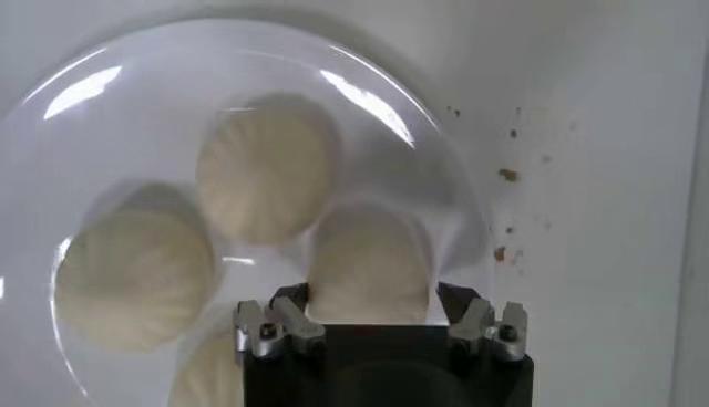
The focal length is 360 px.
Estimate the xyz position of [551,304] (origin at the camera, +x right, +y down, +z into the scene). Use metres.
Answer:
(0.140, 0.073, 0.263)

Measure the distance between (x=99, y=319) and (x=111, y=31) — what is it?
17.7 centimetres

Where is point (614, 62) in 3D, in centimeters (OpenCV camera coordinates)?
(18.7, -10.4, 26.3)

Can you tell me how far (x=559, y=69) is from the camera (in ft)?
0.842

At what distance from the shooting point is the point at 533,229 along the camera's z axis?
0.259 meters

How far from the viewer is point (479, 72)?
248mm

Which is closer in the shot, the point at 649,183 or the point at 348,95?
the point at 348,95

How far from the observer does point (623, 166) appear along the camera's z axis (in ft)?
0.880

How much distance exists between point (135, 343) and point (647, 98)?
395mm

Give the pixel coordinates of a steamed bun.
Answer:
(368,267)

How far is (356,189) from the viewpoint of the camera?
258 millimetres

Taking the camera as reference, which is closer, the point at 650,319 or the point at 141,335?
the point at 141,335

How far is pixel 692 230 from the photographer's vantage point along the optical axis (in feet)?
0.890

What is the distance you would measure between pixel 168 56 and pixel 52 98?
0.223 ft

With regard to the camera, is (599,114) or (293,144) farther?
(599,114)

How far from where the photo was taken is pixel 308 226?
0.824ft

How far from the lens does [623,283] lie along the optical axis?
27.2 centimetres

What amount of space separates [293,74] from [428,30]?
97 mm
